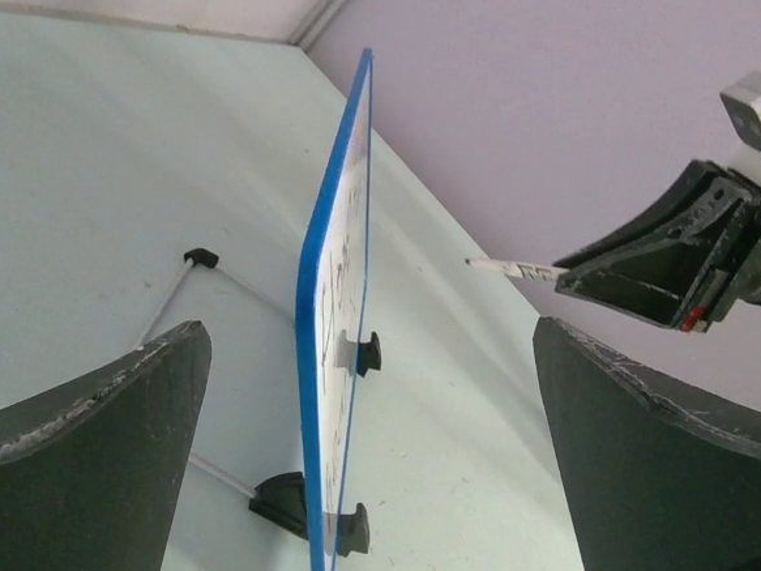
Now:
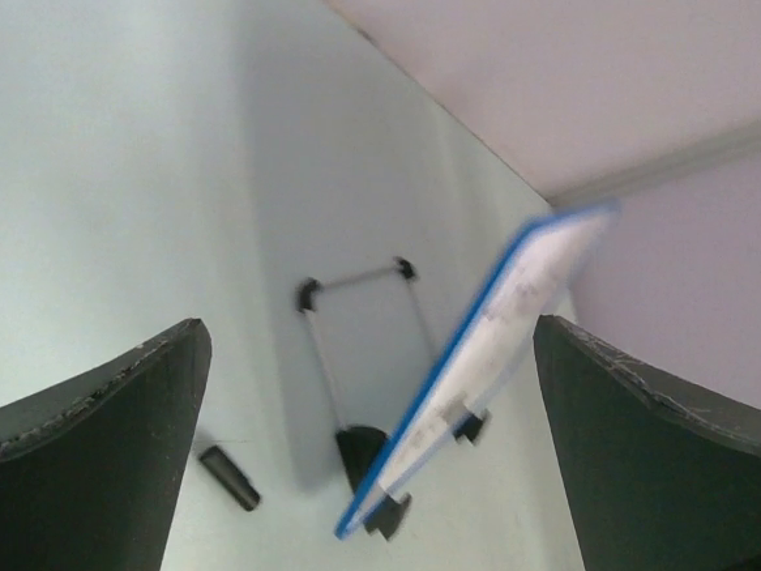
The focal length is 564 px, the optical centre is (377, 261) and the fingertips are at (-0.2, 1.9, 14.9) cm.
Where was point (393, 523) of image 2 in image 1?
[362, 538]
